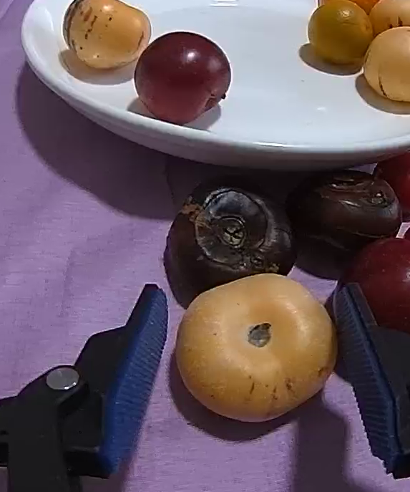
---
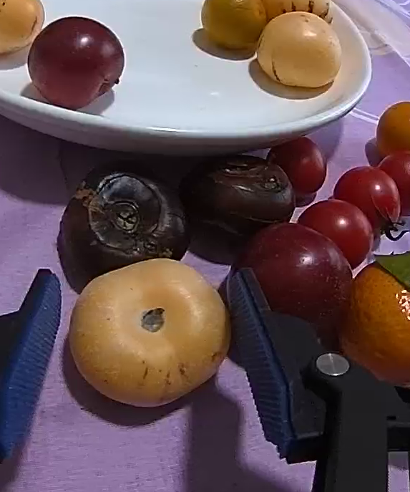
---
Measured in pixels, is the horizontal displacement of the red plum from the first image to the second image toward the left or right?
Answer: left
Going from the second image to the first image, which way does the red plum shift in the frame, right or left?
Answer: right
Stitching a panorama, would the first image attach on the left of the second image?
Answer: yes
